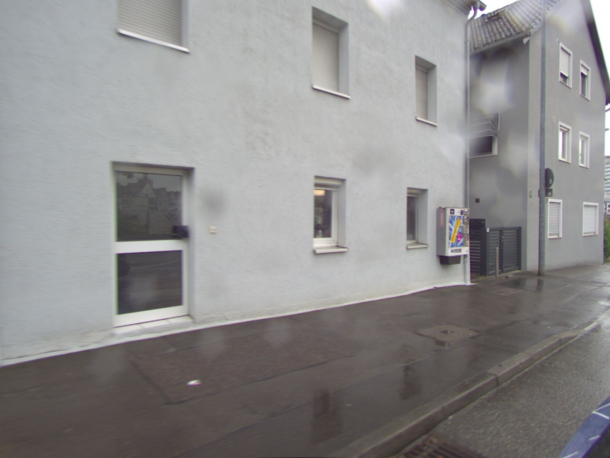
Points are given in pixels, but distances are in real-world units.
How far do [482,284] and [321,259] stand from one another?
484 centimetres

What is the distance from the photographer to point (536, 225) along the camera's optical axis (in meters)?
12.4

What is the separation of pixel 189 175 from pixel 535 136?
38.2 feet

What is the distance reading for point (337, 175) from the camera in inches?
250

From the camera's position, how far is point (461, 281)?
8956 millimetres

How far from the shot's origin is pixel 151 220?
4.63 meters

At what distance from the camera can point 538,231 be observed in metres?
12.5

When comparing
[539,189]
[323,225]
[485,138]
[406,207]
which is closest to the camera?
[323,225]

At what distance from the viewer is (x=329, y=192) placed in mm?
6873

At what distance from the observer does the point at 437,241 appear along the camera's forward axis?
8377 mm

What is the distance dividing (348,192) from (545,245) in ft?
26.1

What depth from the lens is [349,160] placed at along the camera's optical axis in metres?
6.52

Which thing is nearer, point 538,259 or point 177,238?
point 177,238

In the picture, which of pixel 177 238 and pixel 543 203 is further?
pixel 543 203

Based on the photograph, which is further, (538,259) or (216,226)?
(538,259)

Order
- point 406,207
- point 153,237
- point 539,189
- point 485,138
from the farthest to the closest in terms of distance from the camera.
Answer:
1. point 485,138
2. point 539,189
3. point 406,207
4. point 153,237

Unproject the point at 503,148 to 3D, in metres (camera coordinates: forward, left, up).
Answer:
(12.61, -6.57, 2.56)

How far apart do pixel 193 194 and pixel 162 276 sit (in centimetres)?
107

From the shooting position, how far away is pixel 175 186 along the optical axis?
15.8 ft

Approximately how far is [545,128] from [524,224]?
2865mm

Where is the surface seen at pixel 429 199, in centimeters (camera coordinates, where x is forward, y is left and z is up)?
(816, -267, 62)

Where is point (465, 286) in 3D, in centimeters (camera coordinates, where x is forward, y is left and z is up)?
(860, -361, -125)

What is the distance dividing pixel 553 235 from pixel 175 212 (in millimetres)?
13550
